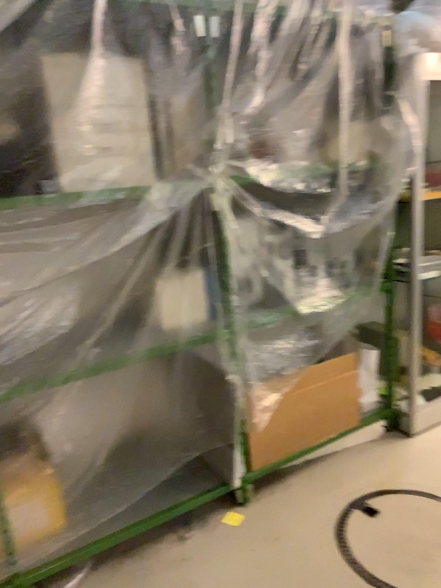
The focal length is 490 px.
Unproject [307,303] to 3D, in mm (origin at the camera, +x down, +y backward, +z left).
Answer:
(78, -2420, -438)

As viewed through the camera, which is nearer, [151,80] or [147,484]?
[151,80]

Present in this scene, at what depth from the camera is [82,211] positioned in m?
1.69

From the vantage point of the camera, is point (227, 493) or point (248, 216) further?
point (227, 493)

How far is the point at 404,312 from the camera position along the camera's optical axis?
10.2 feet

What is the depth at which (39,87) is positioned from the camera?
5.05ft

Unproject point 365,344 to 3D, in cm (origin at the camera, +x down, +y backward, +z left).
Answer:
(32, -274, -82)

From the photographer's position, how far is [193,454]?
213 cm

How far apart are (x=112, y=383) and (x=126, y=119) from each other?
99cm

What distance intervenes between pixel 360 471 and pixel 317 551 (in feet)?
1.99

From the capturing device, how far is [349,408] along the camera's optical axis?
2568 millimetres

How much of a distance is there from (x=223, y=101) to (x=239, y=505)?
5.94 feet

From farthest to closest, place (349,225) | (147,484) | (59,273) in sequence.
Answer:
(349,225) → (147,484) → (59,273)

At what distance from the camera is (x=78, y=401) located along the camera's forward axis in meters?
1.76

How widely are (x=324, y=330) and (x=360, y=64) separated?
48.0 inches

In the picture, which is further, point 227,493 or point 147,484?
point 227,493

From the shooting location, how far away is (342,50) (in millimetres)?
2164

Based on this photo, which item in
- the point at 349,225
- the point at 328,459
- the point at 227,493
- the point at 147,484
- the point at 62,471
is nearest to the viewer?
the point at 62,471

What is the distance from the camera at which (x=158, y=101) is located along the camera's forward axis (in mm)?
1866

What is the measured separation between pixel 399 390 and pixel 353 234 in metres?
1.09

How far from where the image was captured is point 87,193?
68.5 inches

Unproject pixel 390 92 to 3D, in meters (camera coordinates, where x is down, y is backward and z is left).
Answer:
(-0.93, -2.31, -0.81)

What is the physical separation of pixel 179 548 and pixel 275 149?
1758 mm
